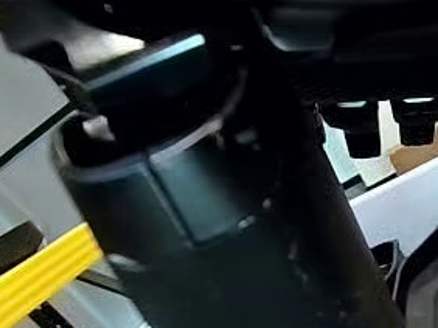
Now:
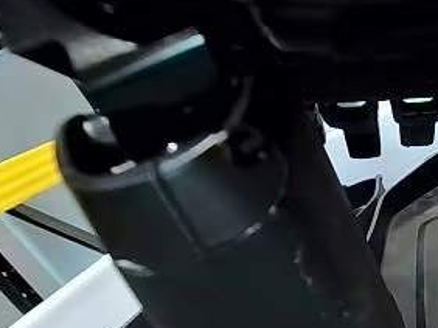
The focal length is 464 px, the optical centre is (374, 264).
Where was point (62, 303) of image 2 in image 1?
out of view
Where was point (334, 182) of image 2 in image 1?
on the gripper
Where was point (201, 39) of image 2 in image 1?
on the gripper
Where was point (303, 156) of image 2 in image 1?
on the gripper
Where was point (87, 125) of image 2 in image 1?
on the gripper
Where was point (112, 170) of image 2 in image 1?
on the gripper
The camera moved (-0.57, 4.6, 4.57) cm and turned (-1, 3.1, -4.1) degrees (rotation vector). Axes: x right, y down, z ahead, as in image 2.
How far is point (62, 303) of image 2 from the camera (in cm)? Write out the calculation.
Match in image 1: out of view, so can't triangulate
Depth by eye ≈ 32.5 cm
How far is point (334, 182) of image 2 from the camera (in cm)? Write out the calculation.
Match in image 1: it moves with the camera, so can't triangulate
Depth by eye ≈ 7.0 cm
